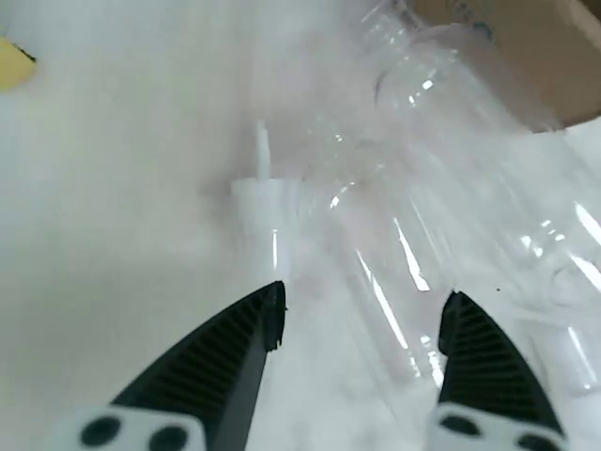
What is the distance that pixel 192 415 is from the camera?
3.14 inches

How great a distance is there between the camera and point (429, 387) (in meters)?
0.160

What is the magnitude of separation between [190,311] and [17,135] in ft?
0.280

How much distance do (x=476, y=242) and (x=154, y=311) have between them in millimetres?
120

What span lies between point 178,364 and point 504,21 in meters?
0.130

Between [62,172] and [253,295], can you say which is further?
[62,172]

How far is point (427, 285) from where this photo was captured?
157mm

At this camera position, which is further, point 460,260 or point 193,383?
point 460,260

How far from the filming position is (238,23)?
14.6 centimetres

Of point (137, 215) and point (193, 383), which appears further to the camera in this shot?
point (137, 215)

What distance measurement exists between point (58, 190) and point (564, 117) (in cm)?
17.4

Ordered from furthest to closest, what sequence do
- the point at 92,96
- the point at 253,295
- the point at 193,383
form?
the point at 92,96 → the point at 253,295 → the point at 193,383

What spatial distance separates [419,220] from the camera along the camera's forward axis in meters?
0.155

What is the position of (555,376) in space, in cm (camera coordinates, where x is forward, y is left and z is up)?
(16.1, -9.3, -5.7)

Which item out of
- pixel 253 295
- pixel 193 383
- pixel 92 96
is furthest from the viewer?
pixel 92 96

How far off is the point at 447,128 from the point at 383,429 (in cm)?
11.5

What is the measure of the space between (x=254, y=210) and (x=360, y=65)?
6.3cm

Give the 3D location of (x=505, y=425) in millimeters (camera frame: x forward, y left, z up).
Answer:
(74, -34, -35)

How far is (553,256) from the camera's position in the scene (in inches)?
6.15

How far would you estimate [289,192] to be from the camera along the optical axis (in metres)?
0.152

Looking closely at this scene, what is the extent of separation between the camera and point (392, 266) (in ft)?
0.513

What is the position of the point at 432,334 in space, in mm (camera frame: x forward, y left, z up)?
(159, -46, -40)

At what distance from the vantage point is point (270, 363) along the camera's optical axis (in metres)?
0.159
